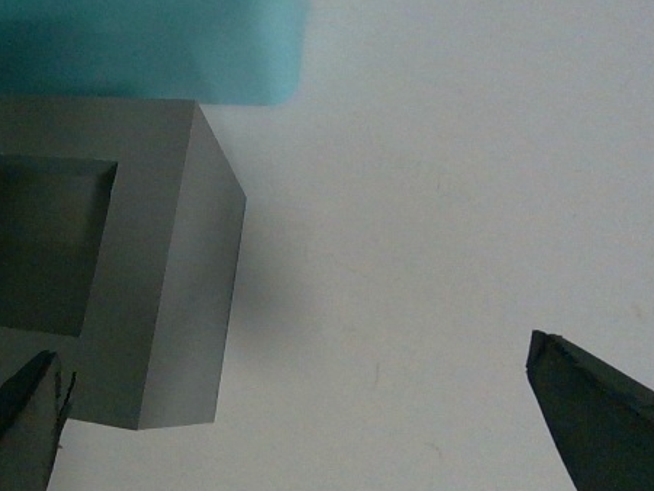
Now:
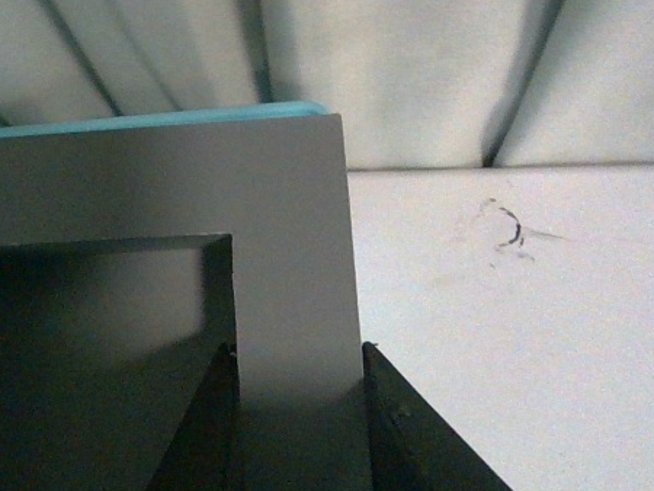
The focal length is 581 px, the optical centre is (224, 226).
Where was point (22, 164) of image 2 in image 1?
moved
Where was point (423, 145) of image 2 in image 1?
out of view
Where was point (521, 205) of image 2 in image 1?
out of view
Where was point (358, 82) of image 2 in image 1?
out of view
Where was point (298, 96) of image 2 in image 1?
out of view
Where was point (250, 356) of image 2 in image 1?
moved
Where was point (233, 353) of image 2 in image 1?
on the gripper
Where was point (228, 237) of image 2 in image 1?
moved
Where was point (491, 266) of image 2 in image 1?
out of view
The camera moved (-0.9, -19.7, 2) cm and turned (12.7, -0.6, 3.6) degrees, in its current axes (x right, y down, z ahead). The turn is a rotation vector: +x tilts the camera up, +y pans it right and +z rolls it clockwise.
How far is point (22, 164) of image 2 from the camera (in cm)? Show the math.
Same point in image 1: it moved, so can't triangulate
Depth ~ 9.7 cm
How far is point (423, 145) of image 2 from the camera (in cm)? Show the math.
Same point in image 1: out of view, so can't triangulate
Depth ~ 33.2 cm
